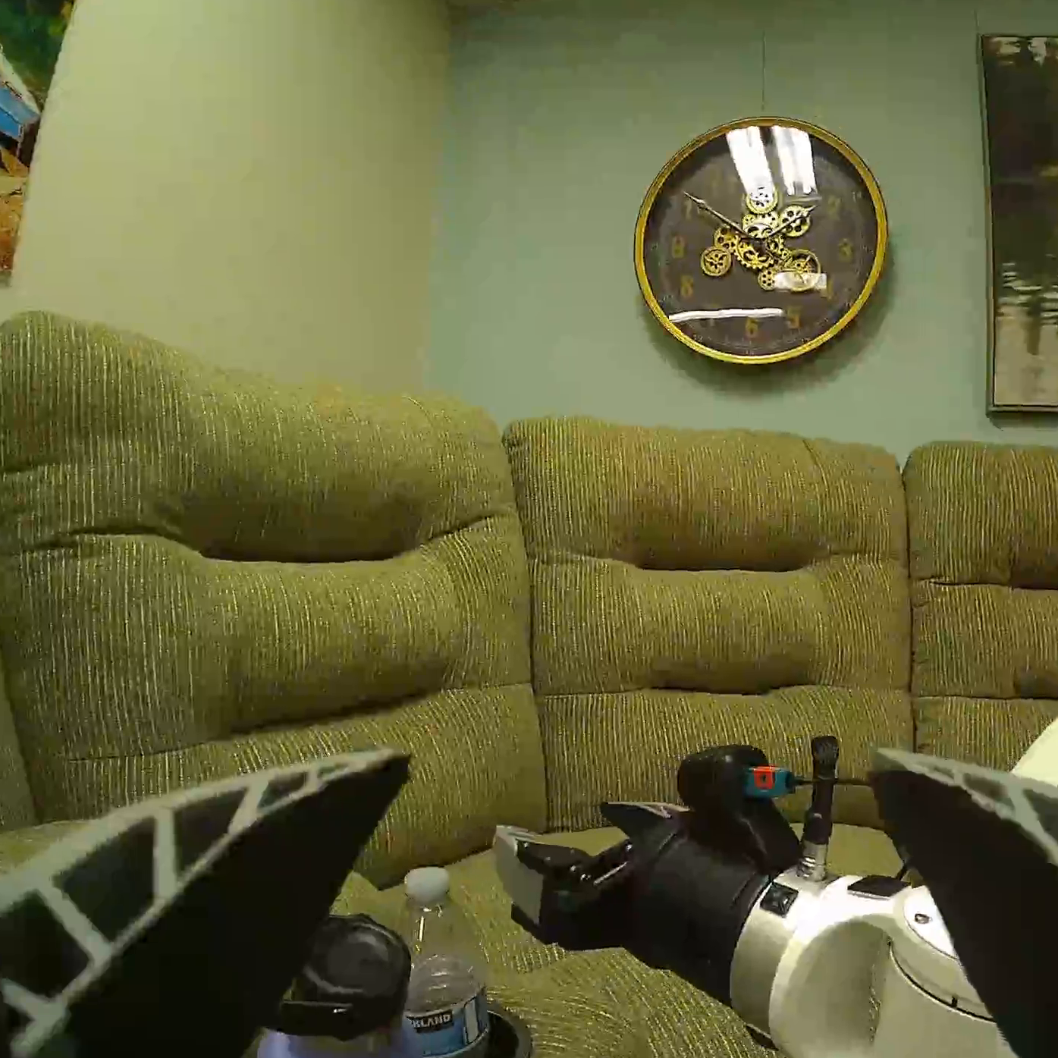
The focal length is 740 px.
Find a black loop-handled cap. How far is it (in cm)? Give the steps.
Location: (351, 991)
Edge pixels: (324, 1037), (385, 926)
Span in the image = √((385 − 324)² + (1037 − 926)²) = 127 px
Physical span ≈ 4.7 cm
Distance from the camera = focal length × physical span ÷ span in the image = 740 × 4.7 ÷ 127 = 27.4 cm
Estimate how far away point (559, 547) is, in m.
1.182
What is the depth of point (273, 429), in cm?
86.0
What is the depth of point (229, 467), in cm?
80.8
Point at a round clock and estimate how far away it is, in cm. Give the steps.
Location: (762, 223)
Edge pixels: (635, 240), (886, 240)
Span in the image = 886 − 635 = 251 px
Physical span ≈ 59.2 cm
Distance from the camera = focal length × physical span ÷ span in the image = 740 × 59.2 ÷ 251 = 174.5 cm
